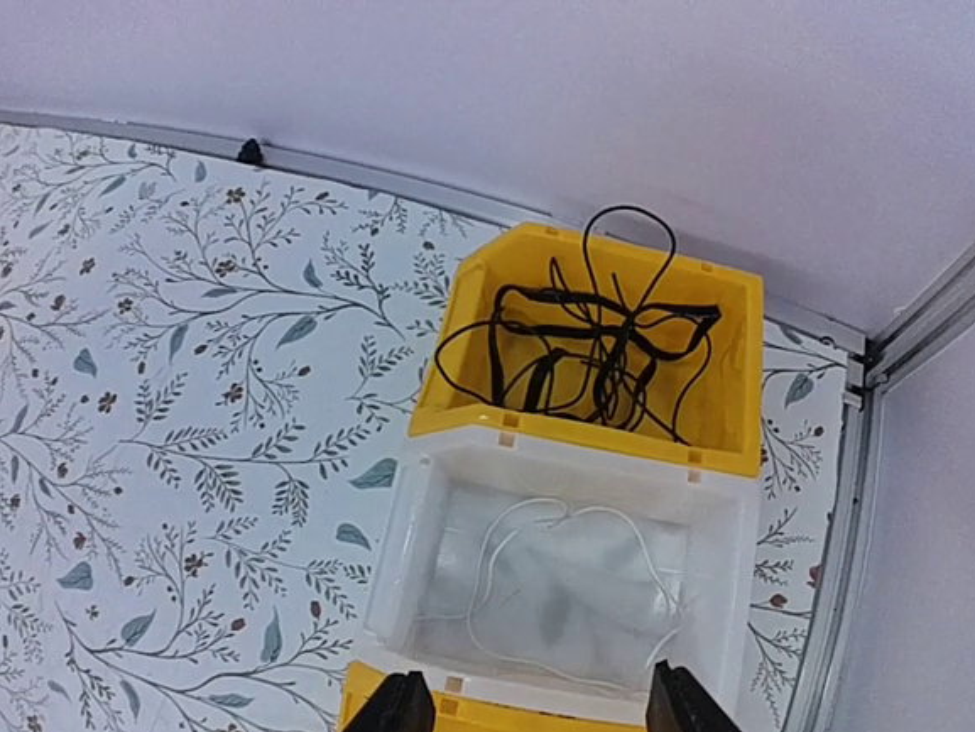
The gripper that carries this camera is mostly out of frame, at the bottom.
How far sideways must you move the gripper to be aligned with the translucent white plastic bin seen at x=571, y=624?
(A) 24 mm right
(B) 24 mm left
A
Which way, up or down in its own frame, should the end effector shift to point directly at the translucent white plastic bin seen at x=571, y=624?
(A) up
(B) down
B
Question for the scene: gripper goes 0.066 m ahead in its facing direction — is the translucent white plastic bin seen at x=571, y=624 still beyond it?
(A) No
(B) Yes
B
